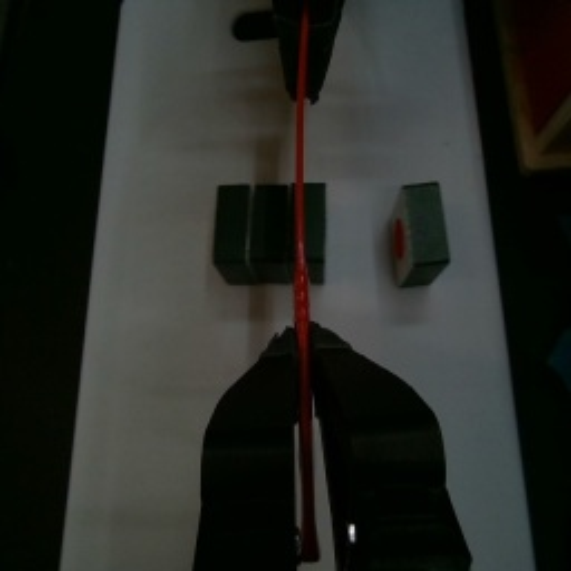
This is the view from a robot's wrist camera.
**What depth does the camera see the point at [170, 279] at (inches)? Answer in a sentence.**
The depth of the point at [170, 279] is 8.8 in.

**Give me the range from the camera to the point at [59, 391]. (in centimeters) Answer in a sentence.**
The range from the camera to the point at [59, 391] is 21.3 cm.

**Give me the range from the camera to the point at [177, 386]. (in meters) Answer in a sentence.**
The z-distance from the camera to the point at [177, 386] is 0.208 m.

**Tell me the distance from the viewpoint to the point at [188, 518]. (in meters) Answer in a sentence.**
Looking through the camera, the point at [188, 518] is about 0.192 m away.

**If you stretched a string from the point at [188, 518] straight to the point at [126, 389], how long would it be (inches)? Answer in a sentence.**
The point at [126, 389] lies at a distance from the point at [188, 518] of about 2.7 in.

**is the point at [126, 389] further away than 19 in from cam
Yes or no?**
no

